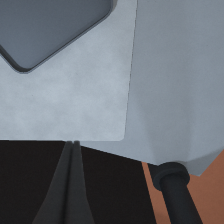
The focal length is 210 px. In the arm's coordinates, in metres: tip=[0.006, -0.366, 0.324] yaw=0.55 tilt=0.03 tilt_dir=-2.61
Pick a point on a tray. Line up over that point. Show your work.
Tray: at (33, 26)
Spot straight below the gripper: (89, 32)
Gap right in the picture ≈ -0.093 m
Gap up in the picture ≈ 0.010 m
Picture right, in the arm's axes = (cos(yaw), sin(yaw)) = (cos(0.55), sin(0.55)) = (0.853, 0.523)
Picture up, in the arm's axes = (-sin(yaw), cos(yaw)) = (-0.523, 0.853)
Move = gap right * picture right + gap up * picture up = -0.093 * (0.853, 0.523) + 0.010 * (-0.523, 0.853) = (-0.085, -0.040) m
Target = tip + move = (0.006, -0.366) + (-0.085, -0.040) = (-0.079, -0.406) m
Distance to move = sqrt((-0.085)^2 + (-0.040)^2) = 0.094 m
Lined up to begin with (within 0.02 m)? 0.094 >= 0.02, so no
